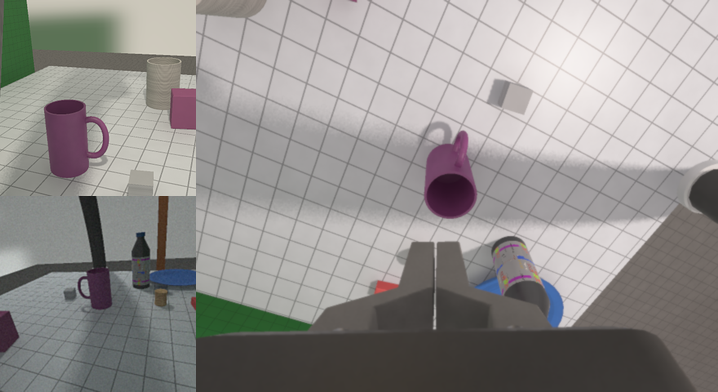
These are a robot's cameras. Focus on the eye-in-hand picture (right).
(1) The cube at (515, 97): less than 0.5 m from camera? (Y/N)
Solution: Y
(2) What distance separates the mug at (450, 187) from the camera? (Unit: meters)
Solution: 0.494 m
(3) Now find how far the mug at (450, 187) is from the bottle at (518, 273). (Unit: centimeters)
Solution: 16.3 cm
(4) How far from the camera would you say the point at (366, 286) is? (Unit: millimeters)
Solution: 595 mm
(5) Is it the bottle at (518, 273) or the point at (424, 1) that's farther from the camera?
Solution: the bottle at (518, 273)
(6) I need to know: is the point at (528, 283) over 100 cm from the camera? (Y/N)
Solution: N
